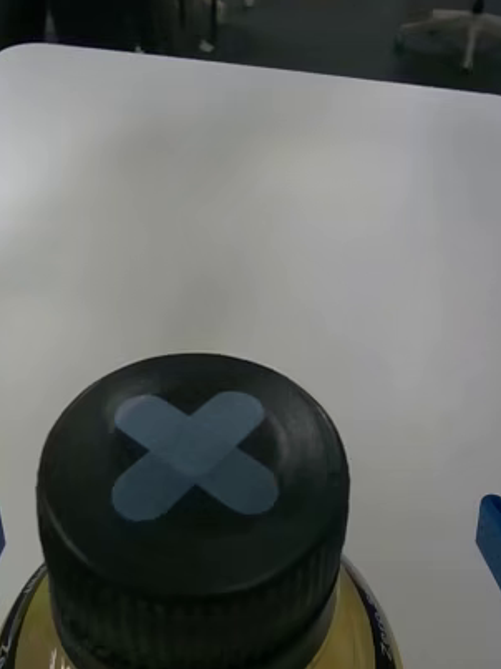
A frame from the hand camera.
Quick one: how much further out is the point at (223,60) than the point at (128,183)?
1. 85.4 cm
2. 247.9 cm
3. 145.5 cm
2.
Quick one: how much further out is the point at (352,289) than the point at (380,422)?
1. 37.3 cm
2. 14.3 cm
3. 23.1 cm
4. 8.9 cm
4.
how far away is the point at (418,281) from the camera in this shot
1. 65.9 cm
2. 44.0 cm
2.
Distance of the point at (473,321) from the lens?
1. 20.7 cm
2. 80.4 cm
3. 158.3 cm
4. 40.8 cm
4.
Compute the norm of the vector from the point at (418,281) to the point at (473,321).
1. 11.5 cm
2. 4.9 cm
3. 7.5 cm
2.
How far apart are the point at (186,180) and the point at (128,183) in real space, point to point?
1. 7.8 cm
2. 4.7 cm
2.
